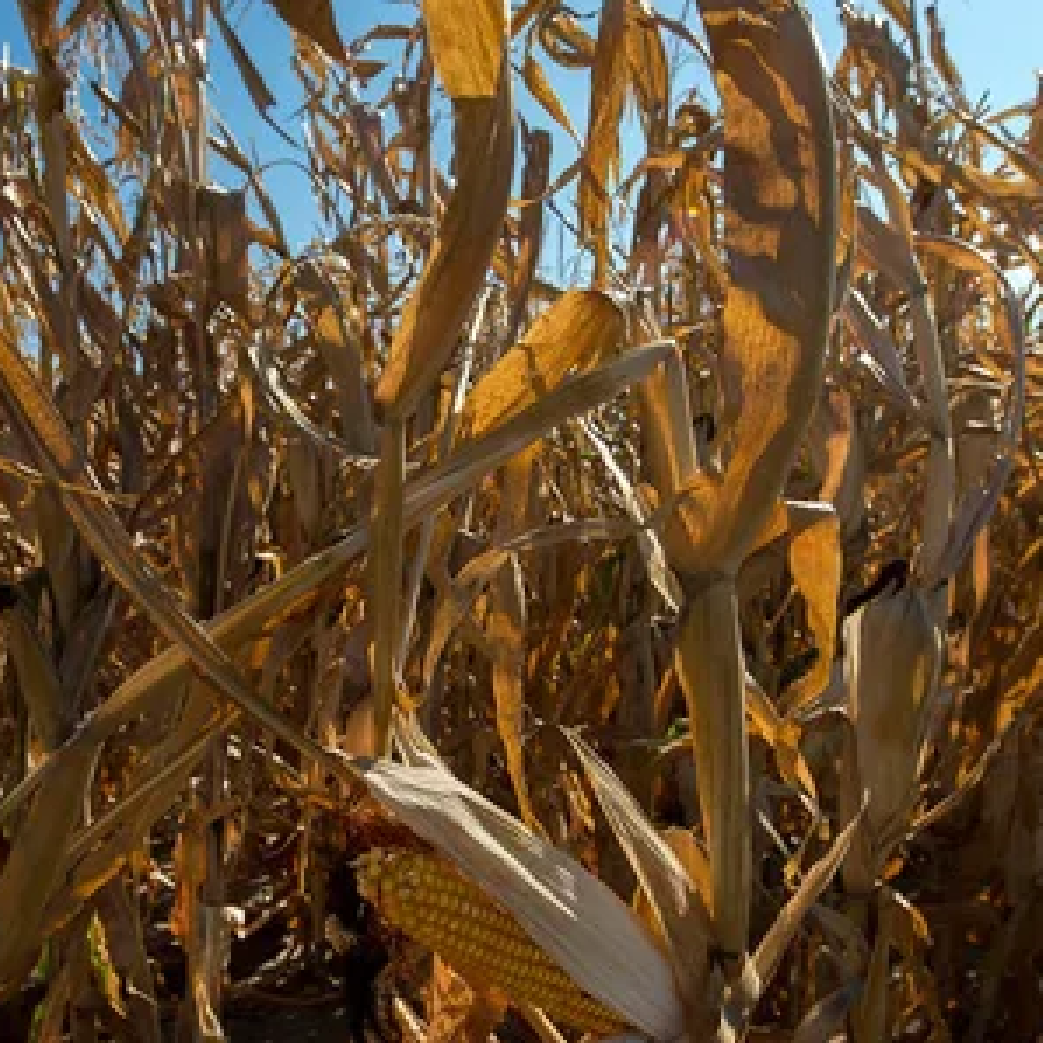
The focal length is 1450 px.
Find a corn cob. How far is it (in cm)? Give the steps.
Position in the image: (474, 936)
Endpoints: (362, 855), (614, 1030)
Size in pixels = √((614 - 362)² + (1030 - 855)²) = 307 px
True size ≈ 16.0 cm
Depth = focal length × true size / size in pixels = 1450 × 16.0 / 307 = 75.6 cm
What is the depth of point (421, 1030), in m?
0.959
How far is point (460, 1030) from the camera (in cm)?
95.3
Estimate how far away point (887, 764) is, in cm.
87.5
